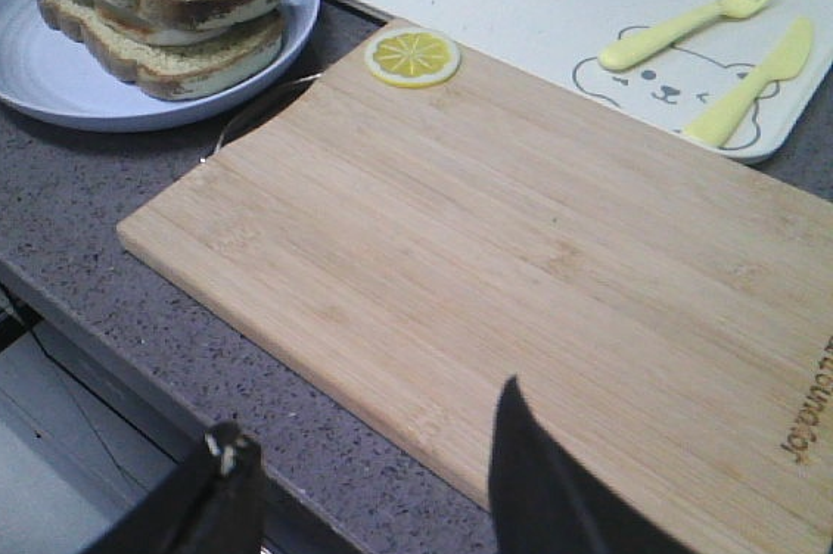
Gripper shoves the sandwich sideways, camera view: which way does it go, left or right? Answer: Left
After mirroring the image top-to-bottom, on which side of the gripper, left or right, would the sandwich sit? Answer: Left
